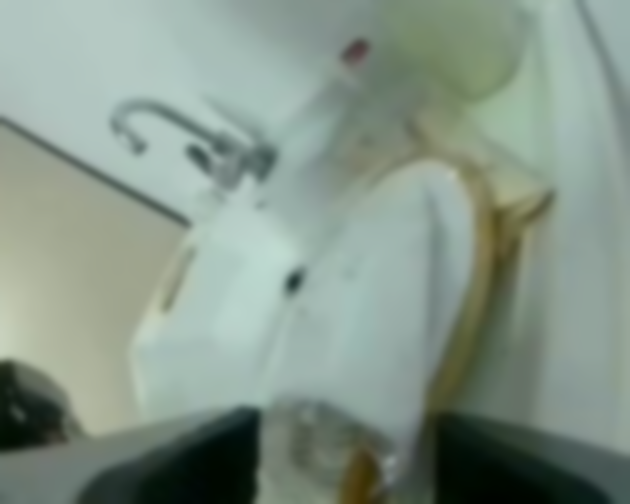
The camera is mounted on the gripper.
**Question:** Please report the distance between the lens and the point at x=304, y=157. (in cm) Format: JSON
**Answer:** {"result_cm": 47.1}

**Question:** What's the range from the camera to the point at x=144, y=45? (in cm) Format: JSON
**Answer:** {"result_cm": 45.4}

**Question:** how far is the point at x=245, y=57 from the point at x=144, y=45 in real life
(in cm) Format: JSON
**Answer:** {"result_cm": 20.6}

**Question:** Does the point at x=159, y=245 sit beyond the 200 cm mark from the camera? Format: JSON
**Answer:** {"result": false}

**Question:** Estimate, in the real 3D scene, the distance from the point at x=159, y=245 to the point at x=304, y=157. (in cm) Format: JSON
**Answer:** {"result_cm": 93.6}

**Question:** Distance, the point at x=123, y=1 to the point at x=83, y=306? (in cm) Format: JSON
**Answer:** {"result_cm": 108.1}

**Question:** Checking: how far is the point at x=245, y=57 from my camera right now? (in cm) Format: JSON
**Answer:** {"result_cm": 41.5}

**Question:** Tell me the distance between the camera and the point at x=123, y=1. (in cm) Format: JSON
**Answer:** {"result_cm": 37.8}

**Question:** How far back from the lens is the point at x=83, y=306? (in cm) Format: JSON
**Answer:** {"result_cm": 107.3}

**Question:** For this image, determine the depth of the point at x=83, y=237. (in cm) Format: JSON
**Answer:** {"result_cm": 109.6}

